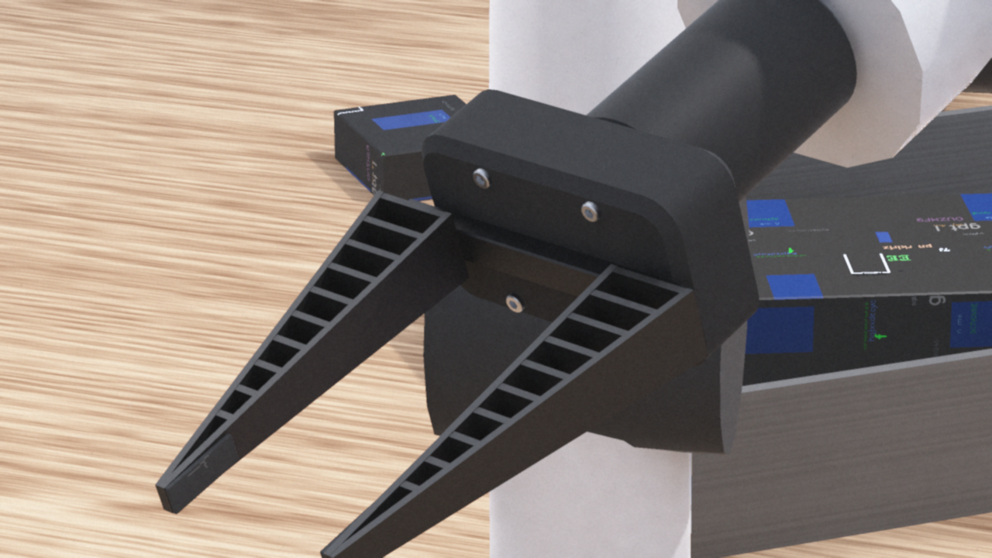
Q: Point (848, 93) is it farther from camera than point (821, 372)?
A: no
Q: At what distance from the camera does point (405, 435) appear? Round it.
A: around 1.6 metres
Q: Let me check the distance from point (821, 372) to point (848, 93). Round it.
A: around 0.7 metres
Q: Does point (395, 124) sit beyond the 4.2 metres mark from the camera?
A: no
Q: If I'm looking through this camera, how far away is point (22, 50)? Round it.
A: around 2.2 metres
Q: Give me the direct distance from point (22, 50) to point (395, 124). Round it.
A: around 0.3 metres
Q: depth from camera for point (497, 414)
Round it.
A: around 0.8 metres
